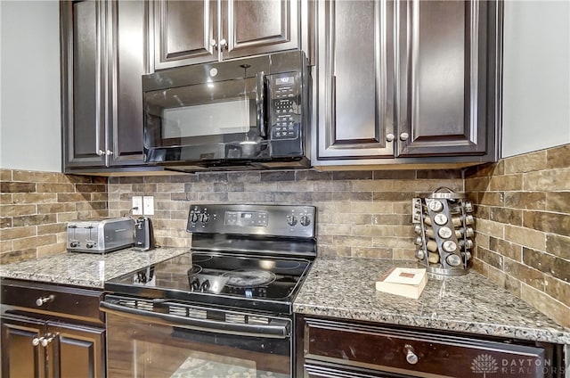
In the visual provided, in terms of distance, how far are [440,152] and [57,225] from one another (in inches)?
80.6

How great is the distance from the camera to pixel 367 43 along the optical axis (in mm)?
1167

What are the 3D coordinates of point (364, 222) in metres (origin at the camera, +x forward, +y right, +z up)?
(1.49, 0.43, -0.18)

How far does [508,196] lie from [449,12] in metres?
0.74

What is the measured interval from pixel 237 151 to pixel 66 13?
55.4 inches

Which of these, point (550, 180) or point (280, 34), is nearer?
point (550, 180)

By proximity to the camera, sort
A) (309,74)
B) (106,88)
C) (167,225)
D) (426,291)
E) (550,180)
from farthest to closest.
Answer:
1. (167,225)
2. (106,88)
3. (309,74)
4. (426,291)
5. (550,180)

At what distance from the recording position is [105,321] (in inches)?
44.1

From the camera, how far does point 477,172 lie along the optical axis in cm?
123

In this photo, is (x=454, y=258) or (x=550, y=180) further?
(x=454, y=258)

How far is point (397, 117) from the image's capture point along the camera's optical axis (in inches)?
44.9

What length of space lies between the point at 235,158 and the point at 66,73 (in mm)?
1244

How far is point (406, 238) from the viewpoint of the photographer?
144cm

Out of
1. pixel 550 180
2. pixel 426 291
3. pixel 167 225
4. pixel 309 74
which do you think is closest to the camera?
pixel 550 180

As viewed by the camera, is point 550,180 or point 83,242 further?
point 83,242

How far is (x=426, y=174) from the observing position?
141 centimetres

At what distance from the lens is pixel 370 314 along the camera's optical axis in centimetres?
84

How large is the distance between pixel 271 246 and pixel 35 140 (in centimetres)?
141

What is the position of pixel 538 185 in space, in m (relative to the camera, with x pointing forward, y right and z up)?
(0.82, 0.76, 0.01)

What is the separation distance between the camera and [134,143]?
1.48m

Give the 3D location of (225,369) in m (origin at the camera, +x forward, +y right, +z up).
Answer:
(0.96, -0.21, -0.63)

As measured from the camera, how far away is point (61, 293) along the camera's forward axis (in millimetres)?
1178

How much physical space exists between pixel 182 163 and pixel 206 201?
0.47 m
